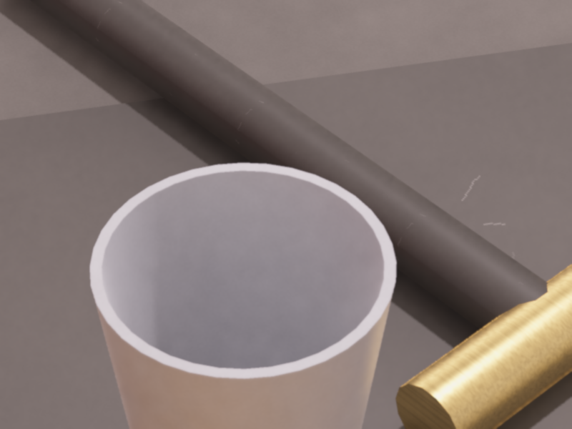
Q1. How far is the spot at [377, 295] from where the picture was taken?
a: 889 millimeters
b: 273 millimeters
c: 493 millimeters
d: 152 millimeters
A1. c

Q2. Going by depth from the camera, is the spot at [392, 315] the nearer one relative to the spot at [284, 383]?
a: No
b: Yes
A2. a

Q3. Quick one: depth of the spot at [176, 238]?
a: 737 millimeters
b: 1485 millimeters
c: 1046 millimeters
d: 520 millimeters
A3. d

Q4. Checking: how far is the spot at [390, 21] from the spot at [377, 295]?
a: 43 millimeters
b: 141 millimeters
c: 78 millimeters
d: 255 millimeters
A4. d

